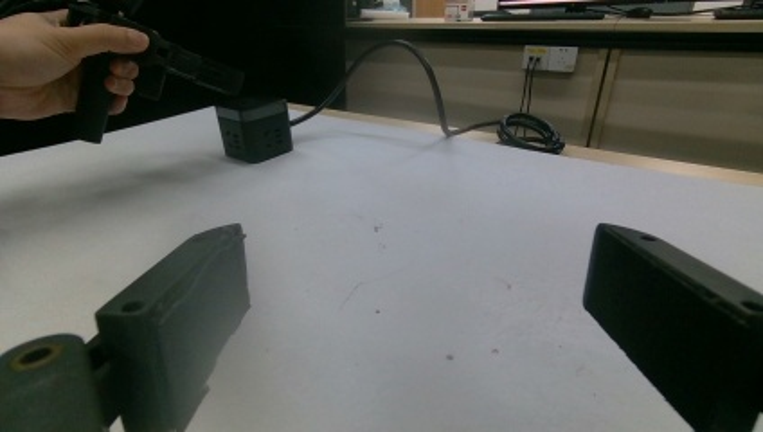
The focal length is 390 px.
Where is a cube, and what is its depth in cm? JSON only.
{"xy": [254, 128], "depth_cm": 39.6}
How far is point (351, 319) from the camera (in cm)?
20.6
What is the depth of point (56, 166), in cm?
41.9
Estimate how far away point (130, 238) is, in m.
0.284
